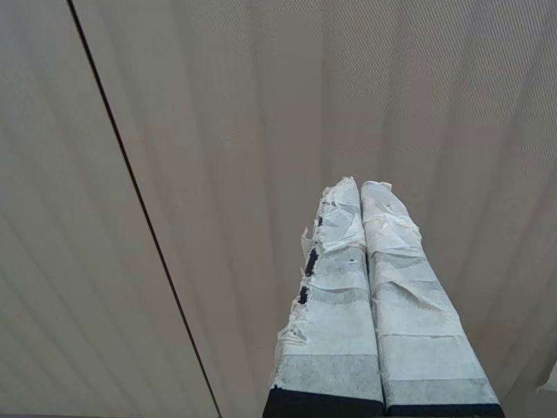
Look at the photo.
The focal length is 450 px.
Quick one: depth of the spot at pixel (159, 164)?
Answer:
The depth of the spot at pixel (159, 164) is 35.7 cm.
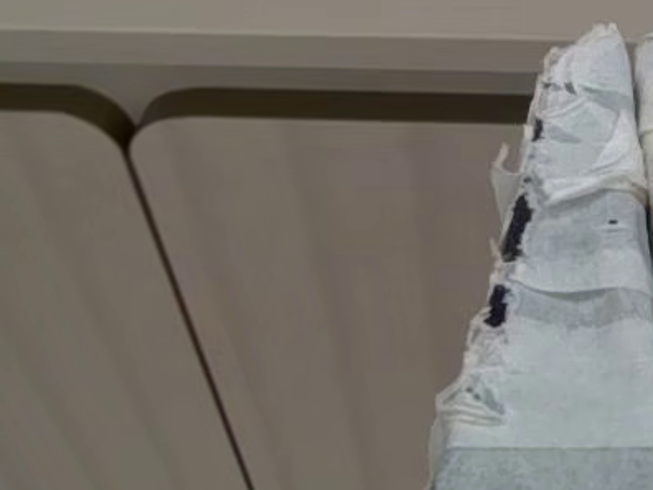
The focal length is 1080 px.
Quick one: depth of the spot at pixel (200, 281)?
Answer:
The depth of the spot at pixel (200, 281) is 46.9 cm.
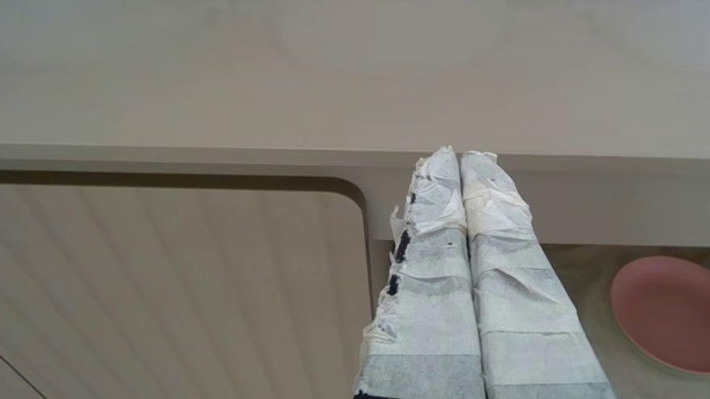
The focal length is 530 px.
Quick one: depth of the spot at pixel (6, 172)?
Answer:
The depth of the spot at pixel (6, 172) is 42.2 cm.
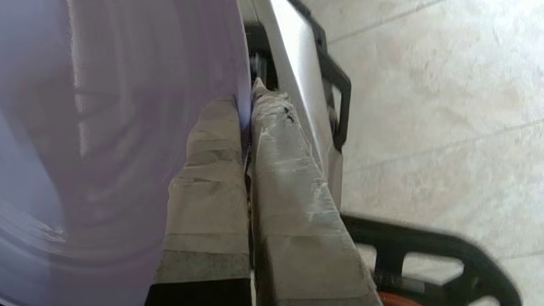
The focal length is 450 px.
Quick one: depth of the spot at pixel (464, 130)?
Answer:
The depth of the spot at pixel (464, 130) is 110.3 cm.
